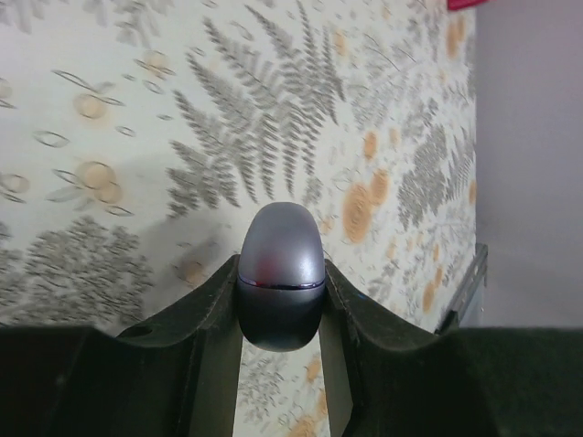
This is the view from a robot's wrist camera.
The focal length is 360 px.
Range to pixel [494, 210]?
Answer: around 24.4 inches
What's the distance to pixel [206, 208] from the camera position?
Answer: around 6.6 inches
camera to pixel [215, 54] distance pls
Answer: around 6.4 inches
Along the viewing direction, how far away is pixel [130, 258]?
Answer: around 5.5 inches
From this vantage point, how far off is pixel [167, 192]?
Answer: around 5.9 inches
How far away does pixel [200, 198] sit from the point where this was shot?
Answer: around 6.4 inches
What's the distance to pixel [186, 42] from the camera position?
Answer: around 5.9 inches
